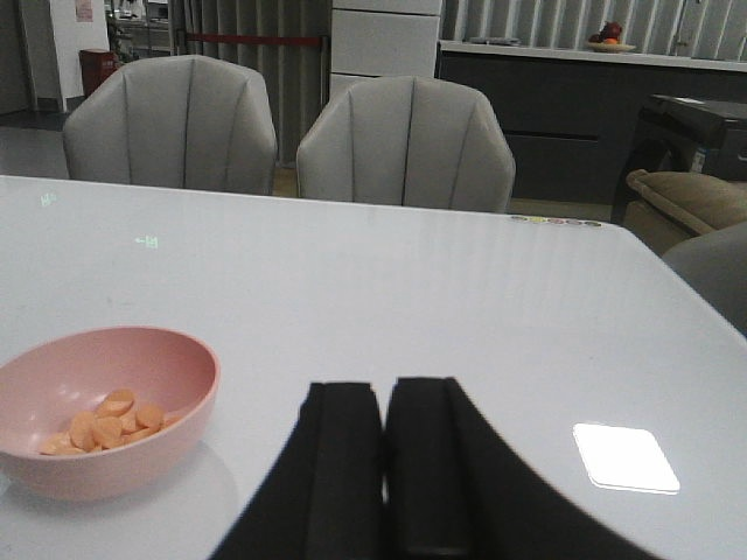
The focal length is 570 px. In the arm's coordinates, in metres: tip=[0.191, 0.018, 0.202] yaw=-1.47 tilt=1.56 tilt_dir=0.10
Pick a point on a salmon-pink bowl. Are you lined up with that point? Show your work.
Salmon-pink bowl: at (58, 379)
Spot straight below the gripper: (384, 424)
Error right in the image ~ -0.202 m
Error up in the image ~ 0.221 m
Image right, in the arm's axes = (cos(yaw), sin(yaw)) = (cos(-1.47), sin(-1.47)) = (0.101, -0.995)
Image up, in the arm's axes = (-sin(yaw), cos(yaw)) = (0.995, 0.101)
Move = error right * image right + error up * image up = -0.202 * (0.101, -0.995) + 0.221 * (0.995, 0.101) = (0.199, 0.223) m
Goal = tip + move = (0.191, 0.018) + (0.199, 0.223) = (0.390, 0.241) m
Length of the move = sqrt(0.199**2 + 0.223**2) = 0.299 m
Lined up (within 0.02 m)? 0.299 >= 0.02, so no
